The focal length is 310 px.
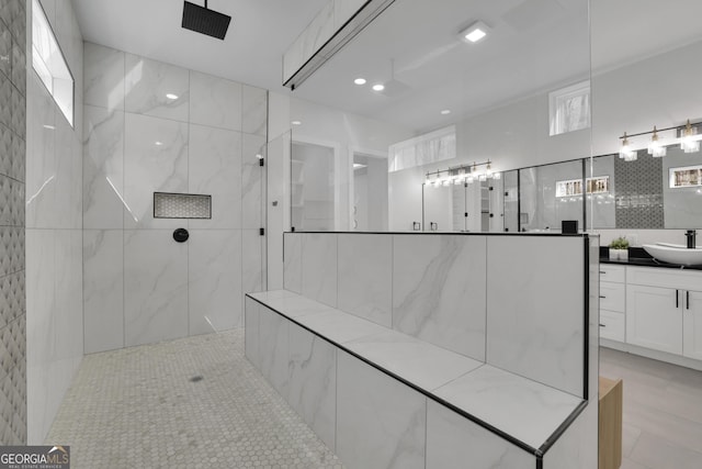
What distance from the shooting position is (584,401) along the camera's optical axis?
1.07 meters

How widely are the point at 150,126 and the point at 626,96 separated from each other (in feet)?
15.8

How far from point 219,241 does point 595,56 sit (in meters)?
4.26

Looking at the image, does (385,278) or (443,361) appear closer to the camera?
(443,361)

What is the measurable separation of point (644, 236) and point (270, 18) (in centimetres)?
406

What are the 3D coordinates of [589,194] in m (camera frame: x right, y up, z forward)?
(0.88, 0.15, 1.15)

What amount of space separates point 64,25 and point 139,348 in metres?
2.73

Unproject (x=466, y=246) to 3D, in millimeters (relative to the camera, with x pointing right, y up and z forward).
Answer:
(535, -56, 1435)

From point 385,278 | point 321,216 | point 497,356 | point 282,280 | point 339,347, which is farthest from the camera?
point 282,280

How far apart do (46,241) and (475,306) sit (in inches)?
93.9

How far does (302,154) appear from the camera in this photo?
112 inches

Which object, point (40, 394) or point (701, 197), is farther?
point (701, 197)

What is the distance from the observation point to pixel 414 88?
70.5 inches

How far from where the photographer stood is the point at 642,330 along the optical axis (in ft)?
9.24

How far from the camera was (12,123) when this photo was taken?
1306mm

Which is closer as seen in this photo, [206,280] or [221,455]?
[221,455]

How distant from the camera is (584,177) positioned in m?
1.12

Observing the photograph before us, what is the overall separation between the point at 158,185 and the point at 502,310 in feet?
11.0

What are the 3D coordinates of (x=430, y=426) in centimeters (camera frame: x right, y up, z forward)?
(28, -69, 111)

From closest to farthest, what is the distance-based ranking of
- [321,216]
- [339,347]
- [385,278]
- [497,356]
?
[497,356] < [339,347] < [385,278] < [321,216]

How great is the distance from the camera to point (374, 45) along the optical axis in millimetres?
2037

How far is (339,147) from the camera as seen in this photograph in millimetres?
2348

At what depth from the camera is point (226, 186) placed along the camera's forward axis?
359 centimetres
